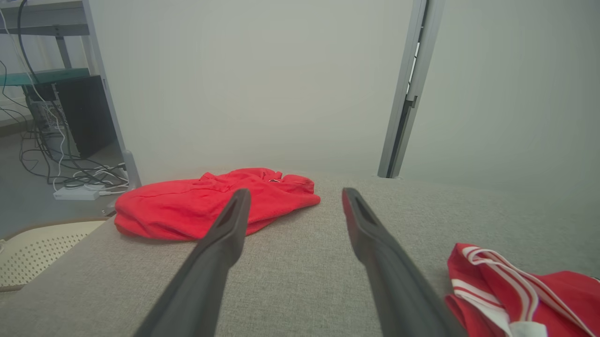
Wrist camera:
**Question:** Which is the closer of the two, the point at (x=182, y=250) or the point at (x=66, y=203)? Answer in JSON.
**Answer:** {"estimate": "point at (x=182, y=250)"}

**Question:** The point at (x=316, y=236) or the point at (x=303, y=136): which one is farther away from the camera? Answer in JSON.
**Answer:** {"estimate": "point at (x=303, y=136)"}

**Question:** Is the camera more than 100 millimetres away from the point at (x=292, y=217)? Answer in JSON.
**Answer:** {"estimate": true}

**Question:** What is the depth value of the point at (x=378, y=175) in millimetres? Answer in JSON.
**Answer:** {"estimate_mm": 774}

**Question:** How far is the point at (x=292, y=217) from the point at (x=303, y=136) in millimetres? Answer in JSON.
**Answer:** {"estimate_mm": 471}

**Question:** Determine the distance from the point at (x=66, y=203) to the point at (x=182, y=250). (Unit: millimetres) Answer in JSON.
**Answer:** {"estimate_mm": 1240}

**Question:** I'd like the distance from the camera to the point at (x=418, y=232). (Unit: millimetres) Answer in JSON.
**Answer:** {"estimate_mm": 305}

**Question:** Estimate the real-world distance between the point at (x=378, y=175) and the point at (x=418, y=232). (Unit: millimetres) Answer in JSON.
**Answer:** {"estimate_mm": 487}

